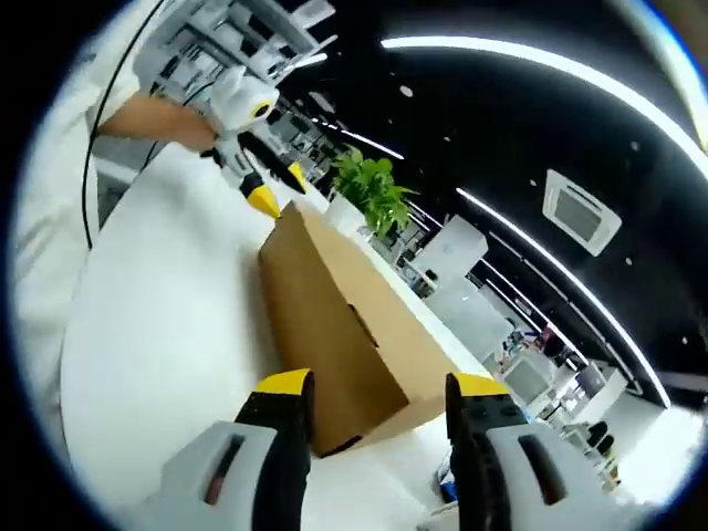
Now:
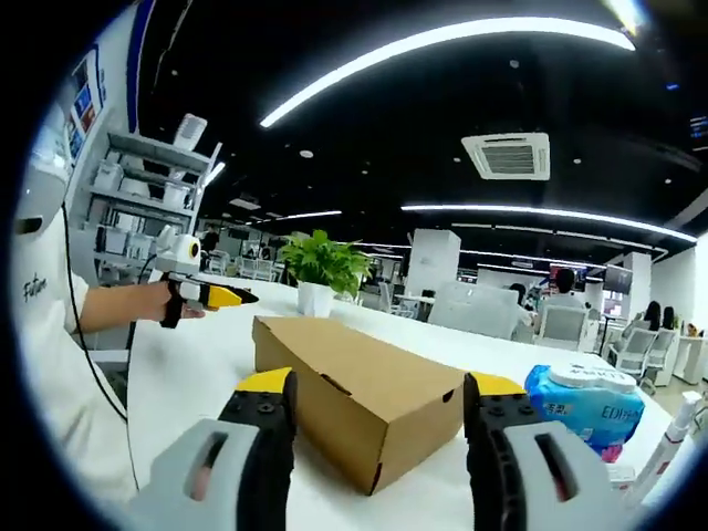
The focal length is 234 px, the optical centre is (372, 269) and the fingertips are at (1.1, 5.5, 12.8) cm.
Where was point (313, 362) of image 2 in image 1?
[342, 286]
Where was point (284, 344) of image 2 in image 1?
[315, 247]
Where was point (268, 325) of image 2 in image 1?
[303, 218]
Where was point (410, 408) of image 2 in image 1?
[428, 395]
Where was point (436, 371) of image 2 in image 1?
[439, 354]
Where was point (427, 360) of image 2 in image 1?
[433, 339]
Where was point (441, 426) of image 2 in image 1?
[421, 418]
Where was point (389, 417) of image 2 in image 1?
[410, 396]
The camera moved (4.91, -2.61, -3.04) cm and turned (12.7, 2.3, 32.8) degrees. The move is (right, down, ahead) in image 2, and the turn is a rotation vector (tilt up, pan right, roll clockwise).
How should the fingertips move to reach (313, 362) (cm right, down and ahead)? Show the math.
In image 1: (342, 286)
Lens distortion: too large to triangulate
Depth ≈ 21.3 cm
Right of the camera ≈ -5.9 cm
Down from the camera ≈ 9.1 cm
From the fingertips = (right, down, depth) - fingertips = (-5.9, 9.1, 21.3) - (1.1, 5.5, 12.8) = (-7.0, 3.6, 8.5) cm
Between the fingers? no
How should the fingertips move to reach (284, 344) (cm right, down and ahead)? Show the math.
In image 1: (315, 247)
Lens distortion: too large to triangulate
Depth ≈ 24.5 cm
Right of the camera ≈ -10.1 cm
Down from the camera ≈ 8.6 cm
From the fingertips = (right, down, depth) - fingertips = (-10.1, 8.6, 24.5) - (1.1, 5.5, 12.8) = (-11.2, 3.1, 11.7) cm
Between the fingers? no
